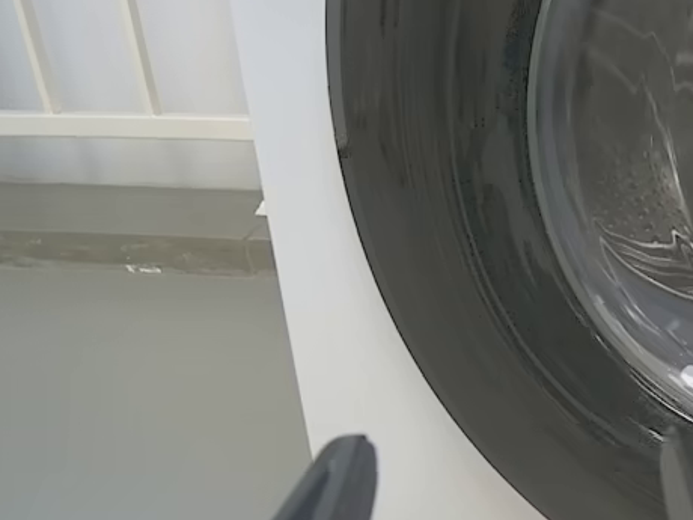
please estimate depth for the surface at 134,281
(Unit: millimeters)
1176

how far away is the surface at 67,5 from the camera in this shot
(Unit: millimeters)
1264

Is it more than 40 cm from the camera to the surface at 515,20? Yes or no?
no

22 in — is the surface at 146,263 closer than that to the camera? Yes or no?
no

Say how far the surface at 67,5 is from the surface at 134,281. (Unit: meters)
0.431

